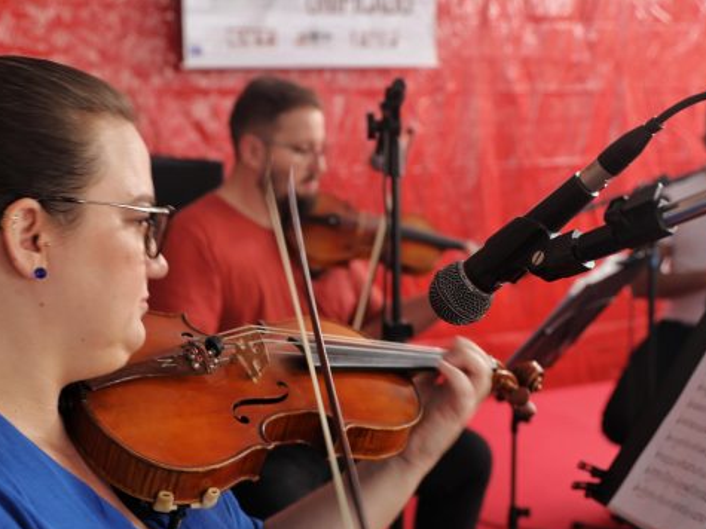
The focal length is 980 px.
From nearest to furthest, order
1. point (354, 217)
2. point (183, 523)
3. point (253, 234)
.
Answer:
point (183, 523) → point (253, 234) → point (354, 217)

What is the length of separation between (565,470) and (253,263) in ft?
6.11

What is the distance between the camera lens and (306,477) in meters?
2.31

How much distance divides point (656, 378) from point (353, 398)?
1.83m

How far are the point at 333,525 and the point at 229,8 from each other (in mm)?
3190

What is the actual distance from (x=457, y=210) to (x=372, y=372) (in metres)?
3.16

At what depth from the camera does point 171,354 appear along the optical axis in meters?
1.60

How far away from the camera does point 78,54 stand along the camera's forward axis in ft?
13.3

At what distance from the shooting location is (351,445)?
60.1 inches

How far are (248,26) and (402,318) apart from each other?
2.19 metres

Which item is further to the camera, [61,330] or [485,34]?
[485,34]

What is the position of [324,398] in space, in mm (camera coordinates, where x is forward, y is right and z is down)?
(1632, -48, 225)

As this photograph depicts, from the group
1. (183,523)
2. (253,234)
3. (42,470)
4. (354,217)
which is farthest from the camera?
(354,217)

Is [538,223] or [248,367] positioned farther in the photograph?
[248,367]

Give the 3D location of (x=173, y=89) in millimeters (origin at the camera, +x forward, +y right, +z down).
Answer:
(4210, -784, -760)

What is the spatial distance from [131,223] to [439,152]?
380 cm

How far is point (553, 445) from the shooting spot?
161 inches

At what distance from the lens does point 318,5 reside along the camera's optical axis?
14.2 feet

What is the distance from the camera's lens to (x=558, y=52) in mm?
5004

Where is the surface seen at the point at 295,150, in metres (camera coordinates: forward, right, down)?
(2.66, -0.16, -0.31)

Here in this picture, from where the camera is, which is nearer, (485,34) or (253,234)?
(253,234)

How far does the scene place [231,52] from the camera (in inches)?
166

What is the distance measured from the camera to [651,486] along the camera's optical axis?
145cm
